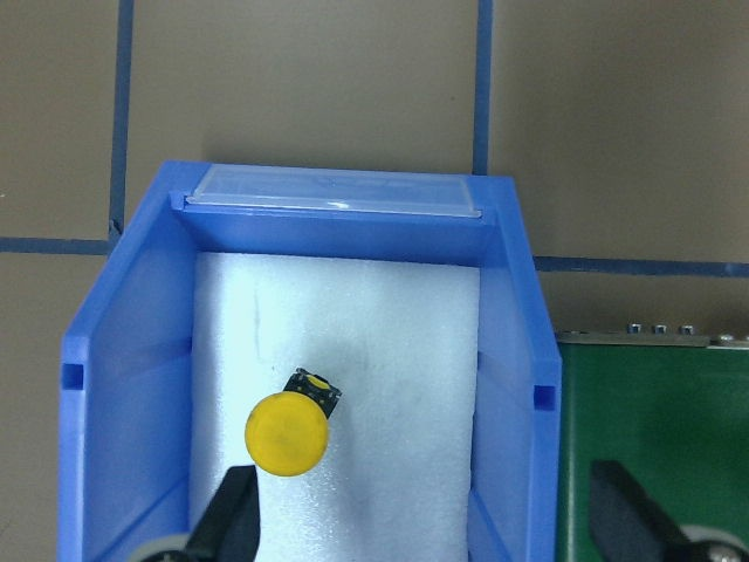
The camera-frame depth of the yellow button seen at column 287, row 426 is 25 cm.
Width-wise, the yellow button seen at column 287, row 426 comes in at 4 cm.
